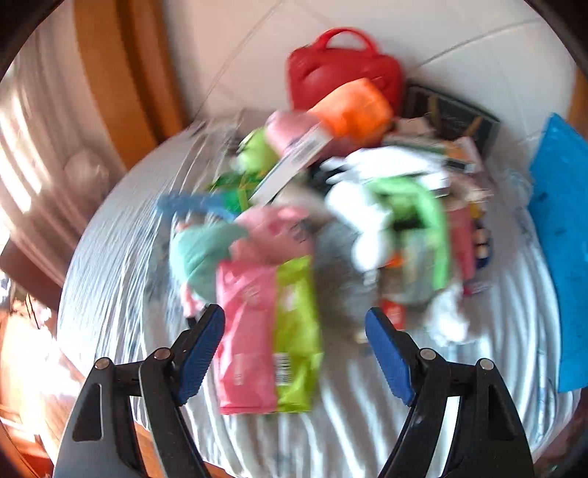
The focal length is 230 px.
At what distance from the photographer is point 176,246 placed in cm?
26.4

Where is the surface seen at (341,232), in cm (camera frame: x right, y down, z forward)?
(6.8, -1.8, 30.1)

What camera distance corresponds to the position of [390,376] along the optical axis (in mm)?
76

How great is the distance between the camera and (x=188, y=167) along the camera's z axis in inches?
21.61

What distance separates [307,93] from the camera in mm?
522

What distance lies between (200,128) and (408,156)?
75.7cm

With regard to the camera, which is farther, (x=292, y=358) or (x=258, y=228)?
(x=258, y=228)

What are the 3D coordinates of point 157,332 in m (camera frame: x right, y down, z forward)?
(-0.208, 0.135, 0.287)

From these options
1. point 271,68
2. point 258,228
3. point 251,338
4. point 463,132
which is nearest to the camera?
point 251,338

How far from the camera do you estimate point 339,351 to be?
26.1 cm

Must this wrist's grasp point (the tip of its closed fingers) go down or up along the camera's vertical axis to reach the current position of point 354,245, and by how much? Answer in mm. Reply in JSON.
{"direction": "up", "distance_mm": 35}

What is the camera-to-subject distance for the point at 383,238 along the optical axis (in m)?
0.25

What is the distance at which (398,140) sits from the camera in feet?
1.03

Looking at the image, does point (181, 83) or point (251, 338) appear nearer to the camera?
point (251, 338)

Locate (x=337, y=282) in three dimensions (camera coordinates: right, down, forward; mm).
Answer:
(60, 48, 290)

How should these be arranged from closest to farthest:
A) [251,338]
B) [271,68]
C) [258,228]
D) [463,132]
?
[251,338] → [258,228] → [463,132] → [271,68]

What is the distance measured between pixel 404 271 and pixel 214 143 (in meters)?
0.63

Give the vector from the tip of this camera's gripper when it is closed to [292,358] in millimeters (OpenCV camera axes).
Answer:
(2, 94, 106)

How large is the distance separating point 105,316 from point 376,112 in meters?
0.60

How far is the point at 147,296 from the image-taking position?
32.5 centimetres

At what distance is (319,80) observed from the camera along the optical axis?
1.588ft

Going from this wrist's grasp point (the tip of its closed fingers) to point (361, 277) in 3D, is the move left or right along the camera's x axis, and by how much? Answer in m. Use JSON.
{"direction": "right", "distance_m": 0.090}

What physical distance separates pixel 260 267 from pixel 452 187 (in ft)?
0.93

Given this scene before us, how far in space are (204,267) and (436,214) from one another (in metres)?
0.29

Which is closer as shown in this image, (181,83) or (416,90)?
(416,90)

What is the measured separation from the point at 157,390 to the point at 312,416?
236 mm

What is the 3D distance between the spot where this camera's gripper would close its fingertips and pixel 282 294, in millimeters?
125
